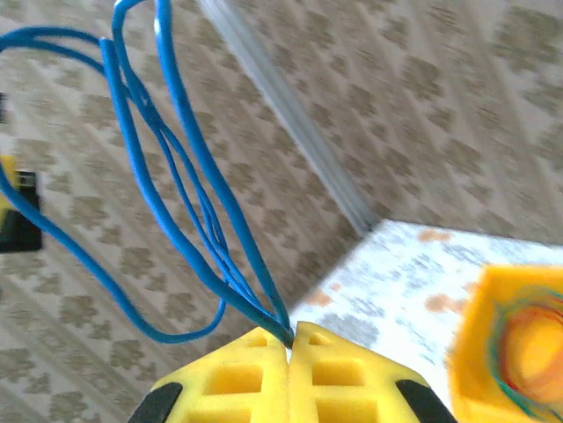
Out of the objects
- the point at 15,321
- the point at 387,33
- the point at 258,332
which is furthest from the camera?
the point at 15,321

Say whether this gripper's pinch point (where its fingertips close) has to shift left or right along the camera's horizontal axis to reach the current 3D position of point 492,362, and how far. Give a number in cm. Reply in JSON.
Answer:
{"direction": "right", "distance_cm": 23.6}

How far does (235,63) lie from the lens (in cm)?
74.9

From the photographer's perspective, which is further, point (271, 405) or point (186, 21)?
point (186, 21)

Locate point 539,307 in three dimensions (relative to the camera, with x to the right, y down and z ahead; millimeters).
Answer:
(300, 112, 399)

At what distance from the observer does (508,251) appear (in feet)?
1.725

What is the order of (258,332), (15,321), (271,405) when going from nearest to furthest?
(271,405)
(258,332)
(15,321)

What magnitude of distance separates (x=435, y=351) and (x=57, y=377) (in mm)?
697

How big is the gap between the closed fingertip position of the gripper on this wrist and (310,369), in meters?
0.026

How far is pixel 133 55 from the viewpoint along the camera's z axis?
672 mm

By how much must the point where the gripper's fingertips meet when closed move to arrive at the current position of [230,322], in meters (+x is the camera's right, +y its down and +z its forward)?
(-0.126, 0.222, 0.700)

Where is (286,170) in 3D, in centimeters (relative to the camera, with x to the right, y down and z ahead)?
(0.5, -9.6, 81.5)

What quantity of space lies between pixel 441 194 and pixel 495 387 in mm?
325

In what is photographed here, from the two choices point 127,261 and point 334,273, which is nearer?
point 127,261

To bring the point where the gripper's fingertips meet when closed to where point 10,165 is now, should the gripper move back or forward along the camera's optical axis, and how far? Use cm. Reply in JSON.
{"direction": "forward", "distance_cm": 10.9}

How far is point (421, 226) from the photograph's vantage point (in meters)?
0.714

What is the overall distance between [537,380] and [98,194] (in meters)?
0.735

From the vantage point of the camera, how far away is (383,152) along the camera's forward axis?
656mm

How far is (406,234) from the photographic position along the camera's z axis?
0.726 m

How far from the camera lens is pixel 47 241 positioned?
0.643 m

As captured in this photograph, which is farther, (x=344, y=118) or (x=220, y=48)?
(x=220, y=48)

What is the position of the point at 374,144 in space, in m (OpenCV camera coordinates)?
(0.174, -0.129, 0.660)

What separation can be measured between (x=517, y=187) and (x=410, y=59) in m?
0.229

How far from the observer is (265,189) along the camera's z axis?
2.621 ft

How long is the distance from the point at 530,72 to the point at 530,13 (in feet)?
0.196

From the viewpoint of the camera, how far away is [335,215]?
34.48 inches
